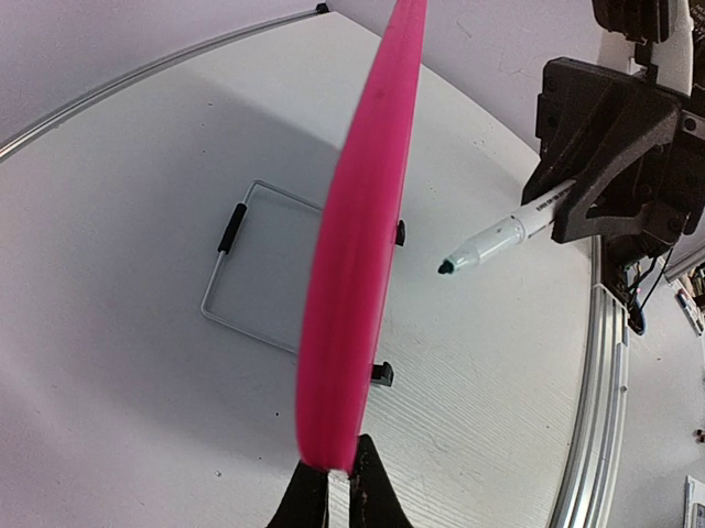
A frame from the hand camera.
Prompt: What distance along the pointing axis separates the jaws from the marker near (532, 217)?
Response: approximately 4.2 centimetres

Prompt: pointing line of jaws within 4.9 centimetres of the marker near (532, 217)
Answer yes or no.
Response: no

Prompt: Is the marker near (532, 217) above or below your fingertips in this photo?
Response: above

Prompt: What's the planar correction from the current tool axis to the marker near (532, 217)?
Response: right by 6.0 centimetres / up by 5.2 centimetres

